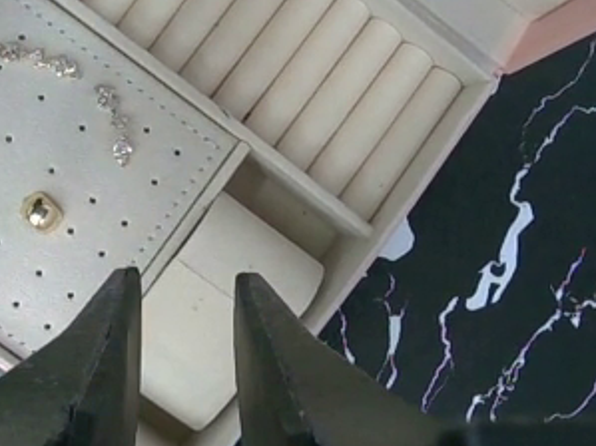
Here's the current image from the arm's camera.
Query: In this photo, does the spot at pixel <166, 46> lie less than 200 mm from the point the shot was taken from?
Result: no
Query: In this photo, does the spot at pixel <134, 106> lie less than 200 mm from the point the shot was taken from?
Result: no
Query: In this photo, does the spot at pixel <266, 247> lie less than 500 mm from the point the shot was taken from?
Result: yes
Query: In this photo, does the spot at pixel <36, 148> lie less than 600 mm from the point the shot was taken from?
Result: yes
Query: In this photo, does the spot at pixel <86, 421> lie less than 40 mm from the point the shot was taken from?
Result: no
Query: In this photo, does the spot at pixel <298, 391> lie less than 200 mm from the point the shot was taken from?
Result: yes
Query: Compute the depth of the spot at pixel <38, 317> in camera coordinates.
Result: 239 mm
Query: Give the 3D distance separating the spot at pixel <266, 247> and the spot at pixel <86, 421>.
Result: 168 mm
